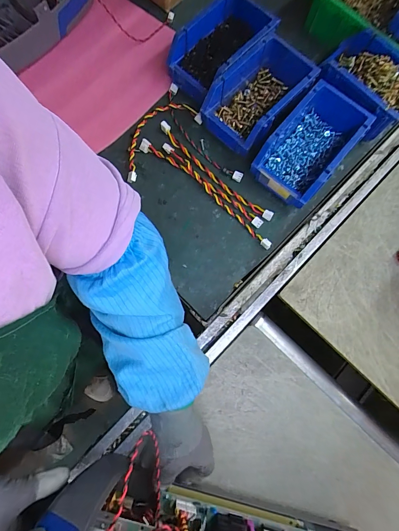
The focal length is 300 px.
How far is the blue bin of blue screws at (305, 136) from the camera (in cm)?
47.9
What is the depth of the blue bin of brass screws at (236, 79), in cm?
48.7
